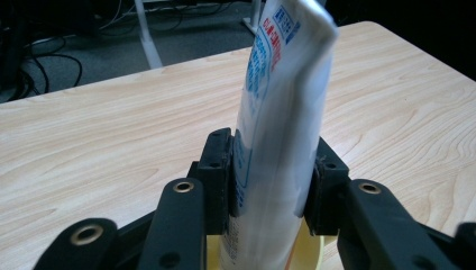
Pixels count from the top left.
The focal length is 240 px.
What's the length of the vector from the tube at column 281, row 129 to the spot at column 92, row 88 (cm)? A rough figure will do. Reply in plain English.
A straight line from the tube at column 281, row 129 to the spot at column 92, row 88 would be 35 centimetres long.
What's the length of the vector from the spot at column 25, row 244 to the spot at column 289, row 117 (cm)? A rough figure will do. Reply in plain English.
A straight line from the spot at column 25, row 244 to the spot at column 289, row 117 would be 27 centimetres long.
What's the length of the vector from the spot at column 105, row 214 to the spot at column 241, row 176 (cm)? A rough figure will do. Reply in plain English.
A straight line from the spot at column 105, row 214 to the spot at column 241, row 176 would be 21 centimetres long.
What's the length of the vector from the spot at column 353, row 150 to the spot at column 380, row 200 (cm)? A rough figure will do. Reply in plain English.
A straight line from the spot at column 353, row 150 to the spot at column 380, row 200 would be 26 centimetres long.
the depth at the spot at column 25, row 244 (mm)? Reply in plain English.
The spot at column 25, row 244 has a depth from the camera of 209 millimetres.
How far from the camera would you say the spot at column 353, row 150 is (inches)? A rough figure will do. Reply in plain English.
The spot at column 353, row 150 has a depth from the camera of 12 inches.
